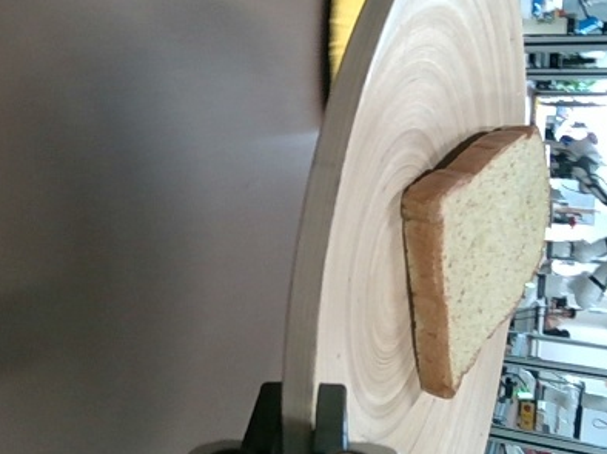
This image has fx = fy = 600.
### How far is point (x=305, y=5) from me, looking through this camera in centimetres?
51.1 cm

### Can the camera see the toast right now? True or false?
true

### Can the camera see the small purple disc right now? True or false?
false

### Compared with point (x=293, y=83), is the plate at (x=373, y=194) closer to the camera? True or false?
true

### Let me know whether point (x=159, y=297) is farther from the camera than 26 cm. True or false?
true

